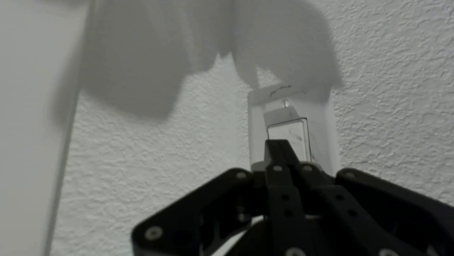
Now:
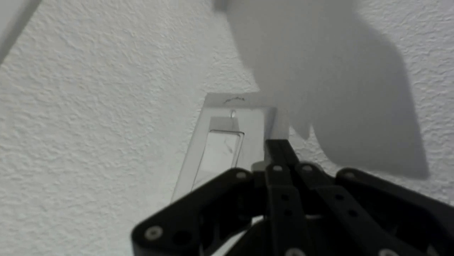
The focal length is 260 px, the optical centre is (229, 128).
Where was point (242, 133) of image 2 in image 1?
[305, 118]
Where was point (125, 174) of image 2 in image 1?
hidden
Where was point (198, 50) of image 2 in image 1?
[225, 55]
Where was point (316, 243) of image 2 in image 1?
on the gripper
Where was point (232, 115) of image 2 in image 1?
[285, 104]
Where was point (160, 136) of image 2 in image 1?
[220, 147]
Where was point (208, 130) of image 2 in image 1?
[265, 127]
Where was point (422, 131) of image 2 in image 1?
out of view
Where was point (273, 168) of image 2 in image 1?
on the gripper
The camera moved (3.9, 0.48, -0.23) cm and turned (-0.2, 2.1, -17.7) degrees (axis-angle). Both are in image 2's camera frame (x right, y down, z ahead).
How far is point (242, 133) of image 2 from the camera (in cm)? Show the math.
Same point in image 1: (305, 118)
Lens distortion: small
With the camera's turn undone = (305, 118) rotated by (0.2, -2.1, 17.7) degrees = (294, 139)
Disparity in x = 294 - 242 = 52 px
Pixels from centre = 294 - 229 = 65 px
Depth = (focal length * move right - pixels from centre * move ahead) / disparity = (260 * 3.9 - 65 * (-0.23)) / 52 = (1014 - (-14.95)) / 52 = 1028.95 / 52 = 19.8 cm
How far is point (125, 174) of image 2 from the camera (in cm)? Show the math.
Same point in image 1: hidden, so can't triangulate
Estimated depth: about 19.8 cm
